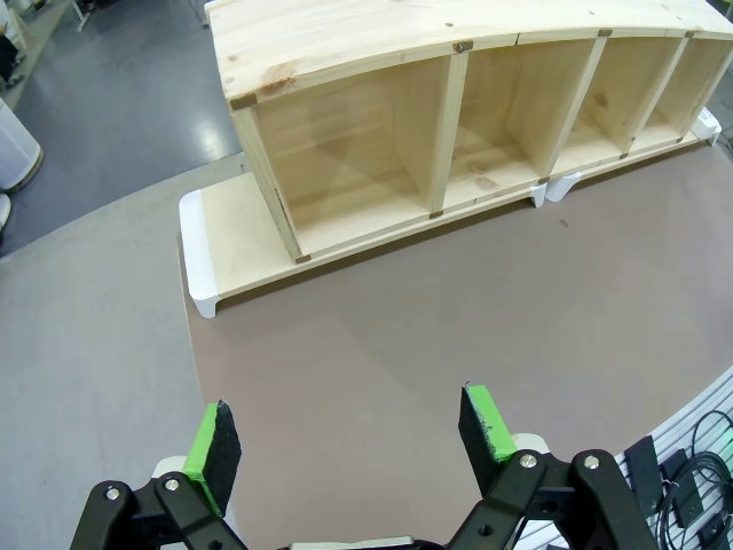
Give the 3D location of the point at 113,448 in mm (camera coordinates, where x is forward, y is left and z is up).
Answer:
(1222, 911, -605)

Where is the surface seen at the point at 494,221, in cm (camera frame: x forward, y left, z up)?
(62.0, -19.9, 9.2)

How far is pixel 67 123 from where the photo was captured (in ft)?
6.88

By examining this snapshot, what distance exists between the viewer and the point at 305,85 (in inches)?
12.14

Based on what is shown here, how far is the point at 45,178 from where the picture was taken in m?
1.89

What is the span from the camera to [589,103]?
0.62 metres

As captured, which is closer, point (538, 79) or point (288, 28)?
point (288, 28)

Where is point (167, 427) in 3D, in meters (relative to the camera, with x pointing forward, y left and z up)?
(1.257, 0.682, -0.505)

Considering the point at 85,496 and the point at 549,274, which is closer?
the point at 549,274

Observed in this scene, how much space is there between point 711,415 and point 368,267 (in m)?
0.60

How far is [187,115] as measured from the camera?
1969 millimetres

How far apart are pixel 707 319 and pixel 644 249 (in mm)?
170

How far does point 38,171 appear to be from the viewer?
1927 mm

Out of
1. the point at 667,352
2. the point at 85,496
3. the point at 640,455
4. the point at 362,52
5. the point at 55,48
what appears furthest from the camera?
the point at 55,48

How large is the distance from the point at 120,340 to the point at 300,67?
147.5 centimetres

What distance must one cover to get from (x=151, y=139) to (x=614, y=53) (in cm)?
211.5

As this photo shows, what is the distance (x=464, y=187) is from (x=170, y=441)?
4.099ft

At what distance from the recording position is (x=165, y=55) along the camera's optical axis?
2285 mm

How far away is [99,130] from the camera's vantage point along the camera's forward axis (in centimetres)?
200.7

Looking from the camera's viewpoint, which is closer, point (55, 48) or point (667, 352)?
point (667, 352)

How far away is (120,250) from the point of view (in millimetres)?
1583

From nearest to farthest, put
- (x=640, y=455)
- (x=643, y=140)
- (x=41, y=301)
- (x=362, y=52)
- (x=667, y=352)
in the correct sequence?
(x=362, y=52) → (x=640, y=455) → (x=667, y=352) → (x=643, y=140) → (x=41, y=301)

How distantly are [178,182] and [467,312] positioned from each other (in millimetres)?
1602
